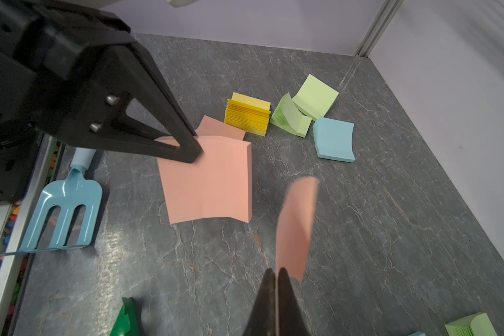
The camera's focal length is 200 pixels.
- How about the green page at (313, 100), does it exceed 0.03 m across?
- Yep
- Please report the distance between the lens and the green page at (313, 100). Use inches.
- Around 16.6 in.
